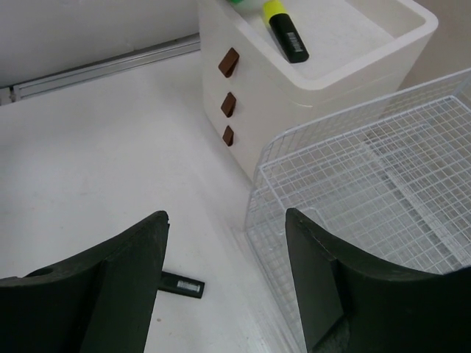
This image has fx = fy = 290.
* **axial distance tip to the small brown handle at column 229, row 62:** 0.28 metres.
